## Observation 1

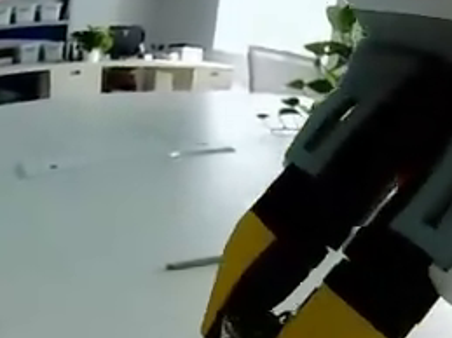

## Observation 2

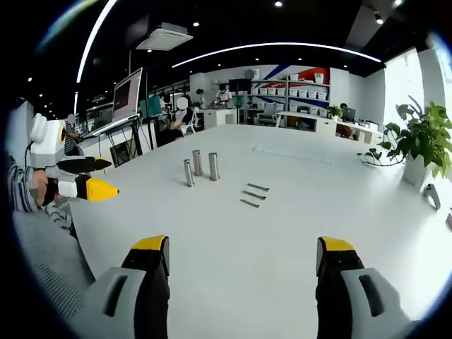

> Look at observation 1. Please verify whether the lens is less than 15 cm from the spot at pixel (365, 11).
Yes
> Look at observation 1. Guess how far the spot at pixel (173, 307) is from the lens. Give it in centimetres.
20.4 cm
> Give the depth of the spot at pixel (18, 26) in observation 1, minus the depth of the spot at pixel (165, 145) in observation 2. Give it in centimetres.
335.3 cm
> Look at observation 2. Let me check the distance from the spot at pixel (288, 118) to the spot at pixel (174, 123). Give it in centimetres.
356.7 cm
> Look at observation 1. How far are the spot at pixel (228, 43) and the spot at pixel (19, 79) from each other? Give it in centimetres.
254.0 cm
